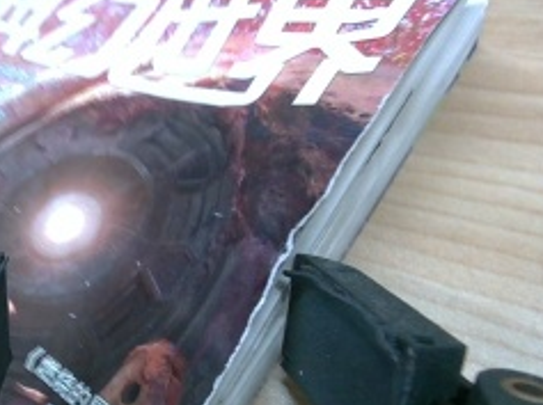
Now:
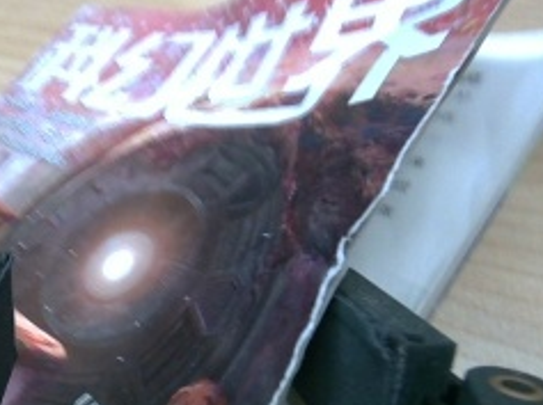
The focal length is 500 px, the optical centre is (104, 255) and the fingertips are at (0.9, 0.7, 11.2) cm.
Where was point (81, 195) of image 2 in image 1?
[23, 152]
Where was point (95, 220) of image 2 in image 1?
[38, 179]
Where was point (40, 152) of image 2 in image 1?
out of view
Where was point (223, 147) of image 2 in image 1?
[169, 120]
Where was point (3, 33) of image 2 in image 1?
out of view
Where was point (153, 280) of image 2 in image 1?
[102, 243]
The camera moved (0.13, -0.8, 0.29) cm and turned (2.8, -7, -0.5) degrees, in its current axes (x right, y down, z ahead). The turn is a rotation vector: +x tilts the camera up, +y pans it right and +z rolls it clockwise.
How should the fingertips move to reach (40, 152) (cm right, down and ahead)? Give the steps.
Same point in image 1: out of view, so can't triangulate
Depth ≈ 18.6 cm
Right of the camera = (x - centre x) * depth / focal length = (40 - 104) * 18.6 / 500 = -2.4 cm
Down from the camera = (y - centre y) * depth / focal length = (152 - 255) * 18.6 / 500 = -3.8 cm
Offset = (right, down, depth) - fingertips = (-2.4, -3.8, 18.6) - (0.9, 0.7, 11.2) = (-3.3, -4.5, 7.4) cm
Between the fingers? no
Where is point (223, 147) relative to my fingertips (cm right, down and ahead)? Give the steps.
Same point in image 1: (169, 120)
Lens distortion: small
With the camera's turn undone = (169, 120) rotated by (-2.8, 7, 0.5) degrees = (232, 144)
Shift in x = 232 - 223 = 9 px, too small to triangulate
Depth ≈ 12.7 cm
Right of the camera = (x - centre x) * depth / focal length = (223 - 104) * 12.7 / 500 = 3.0 cm
Down from the camera = (y - centre y) * depth / focal length = (147 - 255) * 12.7 / 500 = -2.7 cm
Offset = (right, down, depth) - fingertips = (3.0, -2.7, 12.7) - (0.9, 0.7, 11.2) = (2.1, -3.4, 1.5) cm
Between the fingers? no
